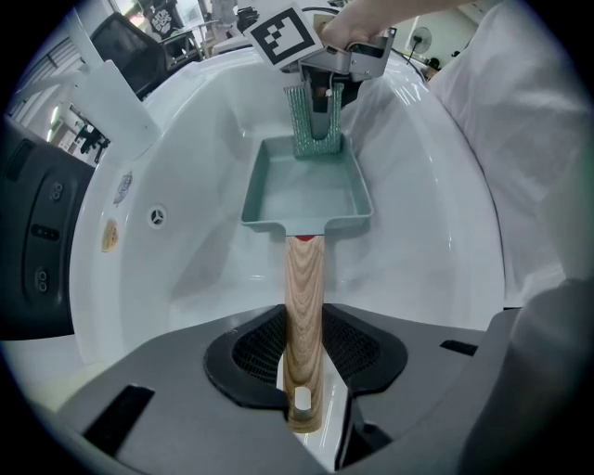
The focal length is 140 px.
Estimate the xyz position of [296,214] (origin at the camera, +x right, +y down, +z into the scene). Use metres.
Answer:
(-0.005, -0.031, 0.199)

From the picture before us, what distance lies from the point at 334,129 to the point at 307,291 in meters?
0.239

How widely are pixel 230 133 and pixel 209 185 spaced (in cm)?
12.3

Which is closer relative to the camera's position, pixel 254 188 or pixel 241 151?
pixel 254 188

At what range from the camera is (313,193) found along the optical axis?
0.690 ft

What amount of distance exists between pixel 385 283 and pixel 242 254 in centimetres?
21.1

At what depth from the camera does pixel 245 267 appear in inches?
7.72

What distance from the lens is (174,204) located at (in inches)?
5.54

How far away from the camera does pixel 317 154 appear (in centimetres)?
23.2

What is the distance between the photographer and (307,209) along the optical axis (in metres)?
0.202

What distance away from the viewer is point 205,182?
0.191 metres

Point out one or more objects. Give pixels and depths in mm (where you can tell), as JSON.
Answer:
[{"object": "glittery green mesh scrubber", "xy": [301, 128]}, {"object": "square pale-green pan", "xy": [306, 194], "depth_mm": 210}, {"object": "wooden handle", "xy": [303, 320], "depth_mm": 98}]

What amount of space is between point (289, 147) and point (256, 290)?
0.246 m

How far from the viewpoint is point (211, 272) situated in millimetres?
187

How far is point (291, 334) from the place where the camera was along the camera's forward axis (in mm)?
93

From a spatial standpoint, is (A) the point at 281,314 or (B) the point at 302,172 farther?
(B) the point at 302,172

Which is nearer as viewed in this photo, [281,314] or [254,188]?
[281,314]

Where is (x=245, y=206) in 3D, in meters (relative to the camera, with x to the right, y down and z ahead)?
(-0.065, -0.036, 0.160)
